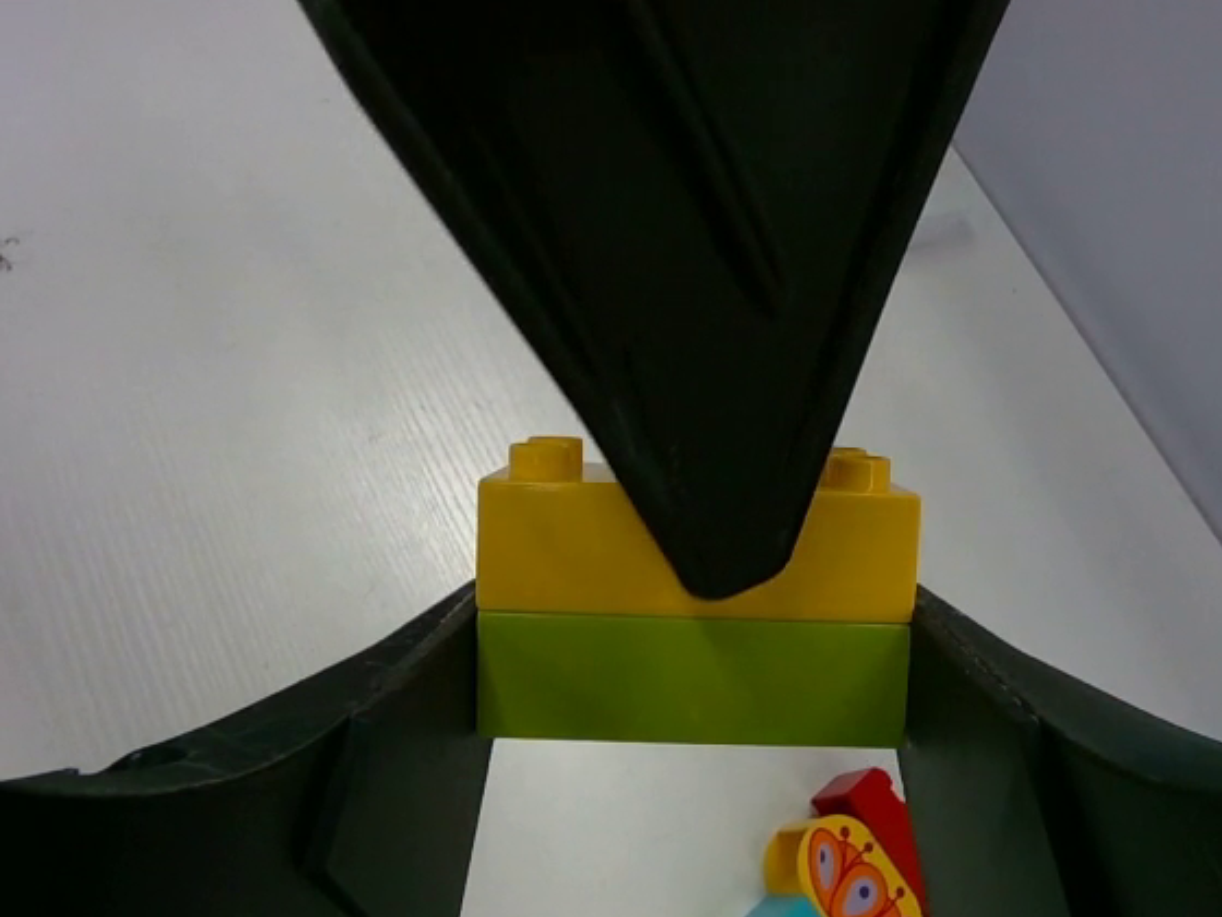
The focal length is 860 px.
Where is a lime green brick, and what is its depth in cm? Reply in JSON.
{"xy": [574, 677], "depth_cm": 12.3}
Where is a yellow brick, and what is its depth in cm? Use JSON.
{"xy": [564, 542], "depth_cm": 12.1}
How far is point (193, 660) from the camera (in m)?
0.31
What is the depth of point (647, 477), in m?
0.10
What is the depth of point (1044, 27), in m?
0.56
